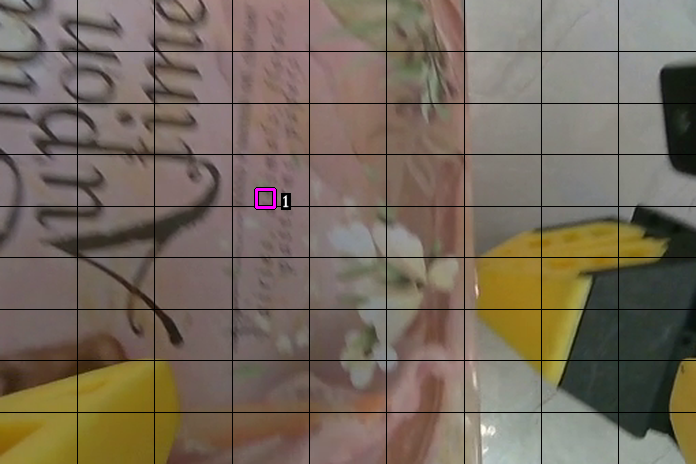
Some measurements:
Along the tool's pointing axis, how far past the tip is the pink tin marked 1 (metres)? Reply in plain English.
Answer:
Looking down the gripper's axis, the fingertips are behind the pink tin marked 1 by 0.034 meters.
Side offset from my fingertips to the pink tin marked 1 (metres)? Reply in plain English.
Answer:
With respect to the gripper tips, the lateral displacement of the pink tin marked 1 is 0.034 meters to the left.
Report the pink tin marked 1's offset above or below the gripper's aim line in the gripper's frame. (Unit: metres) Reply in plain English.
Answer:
In the tool frame, the up-or-down offset from the tool line to the pink tin marked 1 is 0.019 meters up.
